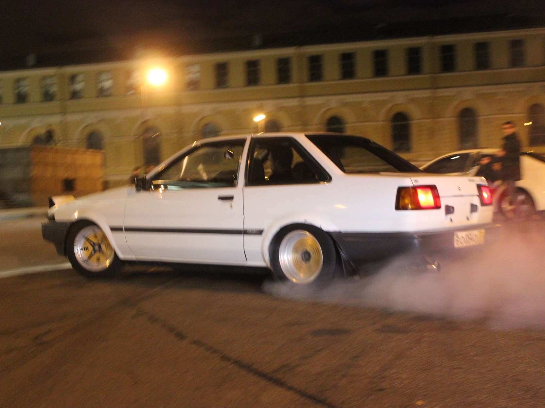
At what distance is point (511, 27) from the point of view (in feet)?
131

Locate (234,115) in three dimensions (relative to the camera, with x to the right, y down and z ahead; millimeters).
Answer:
(-2624, -6115, 43333)

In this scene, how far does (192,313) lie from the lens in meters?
5.40

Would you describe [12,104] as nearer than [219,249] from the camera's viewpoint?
No

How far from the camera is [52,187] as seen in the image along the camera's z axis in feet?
96.9

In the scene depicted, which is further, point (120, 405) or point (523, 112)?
point (523, 112)

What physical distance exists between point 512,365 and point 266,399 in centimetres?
150

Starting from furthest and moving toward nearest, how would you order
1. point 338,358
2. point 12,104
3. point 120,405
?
point 12,104, point 338,358, point 120,405

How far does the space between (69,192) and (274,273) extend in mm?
27668

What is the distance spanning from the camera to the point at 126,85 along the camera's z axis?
45766mm

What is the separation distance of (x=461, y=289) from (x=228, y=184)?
247 cm

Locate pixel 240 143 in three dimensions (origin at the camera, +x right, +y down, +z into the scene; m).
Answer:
(-0.32, -0.61, 6.39)

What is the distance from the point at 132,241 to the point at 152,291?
63 cm

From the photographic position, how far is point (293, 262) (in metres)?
5.96

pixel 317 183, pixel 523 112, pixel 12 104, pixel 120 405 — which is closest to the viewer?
pixel 120 405

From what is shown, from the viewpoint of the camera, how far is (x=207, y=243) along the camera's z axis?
6.24m

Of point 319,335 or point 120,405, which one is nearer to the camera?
point 120,405

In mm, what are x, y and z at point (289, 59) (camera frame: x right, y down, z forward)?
(1146, -9873, 42805)

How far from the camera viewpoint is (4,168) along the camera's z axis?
27822 mm

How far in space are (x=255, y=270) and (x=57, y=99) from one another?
44.7 metres

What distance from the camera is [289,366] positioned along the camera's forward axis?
3.89 metres

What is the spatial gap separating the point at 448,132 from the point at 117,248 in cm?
3600

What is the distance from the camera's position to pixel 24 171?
1087 inches
